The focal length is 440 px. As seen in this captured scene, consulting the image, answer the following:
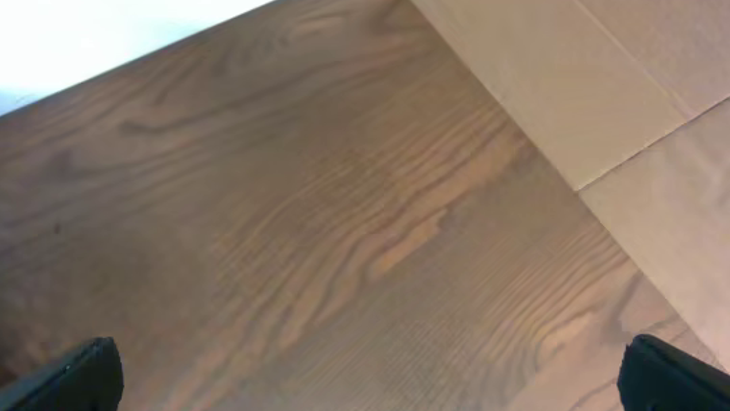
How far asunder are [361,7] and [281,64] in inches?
5.48

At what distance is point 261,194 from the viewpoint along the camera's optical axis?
468 millimetres

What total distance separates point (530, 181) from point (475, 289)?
156mm

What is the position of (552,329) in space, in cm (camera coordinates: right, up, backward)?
(20.4, -13.5, -46.7)

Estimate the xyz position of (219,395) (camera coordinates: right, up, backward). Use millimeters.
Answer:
(-132, -173, -397)

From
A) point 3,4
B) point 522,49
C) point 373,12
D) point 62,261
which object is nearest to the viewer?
point 3,4

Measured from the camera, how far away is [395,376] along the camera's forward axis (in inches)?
16.76

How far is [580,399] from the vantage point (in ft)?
1.462

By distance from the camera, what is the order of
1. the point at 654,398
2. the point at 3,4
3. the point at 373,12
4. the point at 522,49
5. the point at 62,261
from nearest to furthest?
the point at 654,398
the point at 3,4
the point at 62,261
the point at 522,49
the point at 373,12

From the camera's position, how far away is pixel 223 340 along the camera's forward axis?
414 mm

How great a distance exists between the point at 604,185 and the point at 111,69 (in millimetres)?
571

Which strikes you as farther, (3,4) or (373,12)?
(373,12)

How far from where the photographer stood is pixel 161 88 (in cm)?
49.1

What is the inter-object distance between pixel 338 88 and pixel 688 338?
502 mm

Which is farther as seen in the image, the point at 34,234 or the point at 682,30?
the point at 682,30

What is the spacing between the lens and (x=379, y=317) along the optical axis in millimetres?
443

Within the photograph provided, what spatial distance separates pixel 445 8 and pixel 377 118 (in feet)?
0.589

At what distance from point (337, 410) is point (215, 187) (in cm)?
25.4

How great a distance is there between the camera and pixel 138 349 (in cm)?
40.0

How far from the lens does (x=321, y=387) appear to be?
0.412m

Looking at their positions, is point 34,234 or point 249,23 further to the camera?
point 249,23

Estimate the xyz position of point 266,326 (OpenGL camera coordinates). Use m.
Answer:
(-0.094, -0.117, -0.424)

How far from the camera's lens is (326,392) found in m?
0.412
